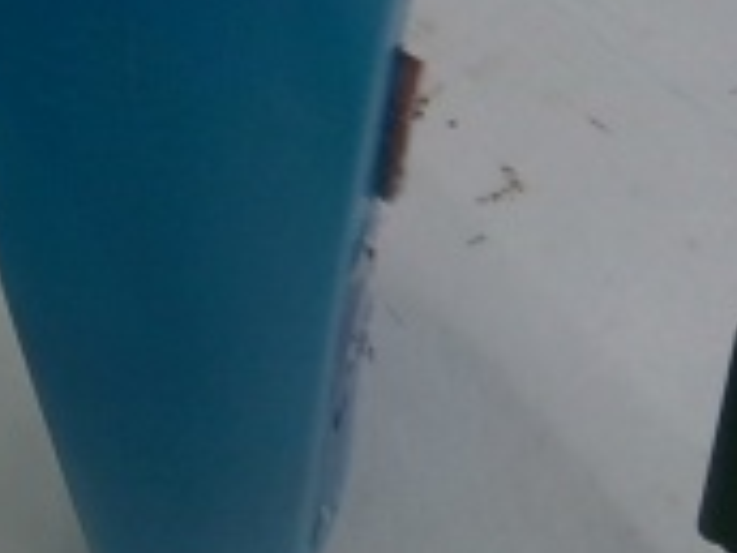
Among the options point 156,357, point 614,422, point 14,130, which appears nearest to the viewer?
point 14,130

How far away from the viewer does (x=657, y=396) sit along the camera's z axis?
0.667 ft

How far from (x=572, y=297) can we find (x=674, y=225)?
34mm

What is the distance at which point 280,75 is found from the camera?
0.084 meters

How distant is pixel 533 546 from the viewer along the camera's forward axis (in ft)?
0.590

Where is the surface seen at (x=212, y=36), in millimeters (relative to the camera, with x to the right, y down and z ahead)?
(-13, -20, 78)

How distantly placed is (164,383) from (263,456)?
2.3 cm

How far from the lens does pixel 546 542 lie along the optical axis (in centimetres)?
18.1

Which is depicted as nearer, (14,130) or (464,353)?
(14,130)

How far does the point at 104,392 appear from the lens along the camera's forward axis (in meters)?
0.112

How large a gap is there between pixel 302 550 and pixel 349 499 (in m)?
0.022

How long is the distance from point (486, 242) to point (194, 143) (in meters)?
0.145

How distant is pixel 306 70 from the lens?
0.282 ft

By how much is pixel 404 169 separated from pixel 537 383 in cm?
6.2

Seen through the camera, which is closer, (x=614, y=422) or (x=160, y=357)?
(x=160, y=357)

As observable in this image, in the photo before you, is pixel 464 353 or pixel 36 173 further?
pixel 464 353

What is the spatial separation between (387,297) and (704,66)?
11.6 centimetres

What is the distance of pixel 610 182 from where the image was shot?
239 millimetres

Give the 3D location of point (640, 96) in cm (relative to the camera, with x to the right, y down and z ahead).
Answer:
(6.7, -4.6, 26.0)

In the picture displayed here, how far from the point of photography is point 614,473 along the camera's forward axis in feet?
0.628

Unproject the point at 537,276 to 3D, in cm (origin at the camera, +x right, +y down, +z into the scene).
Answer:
(3.6, 0.0, 21.9)

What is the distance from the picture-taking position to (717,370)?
20.9 cm

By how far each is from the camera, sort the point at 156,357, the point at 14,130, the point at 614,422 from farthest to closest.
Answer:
the point at 614,422, the point at 156,357, the point at 14,130
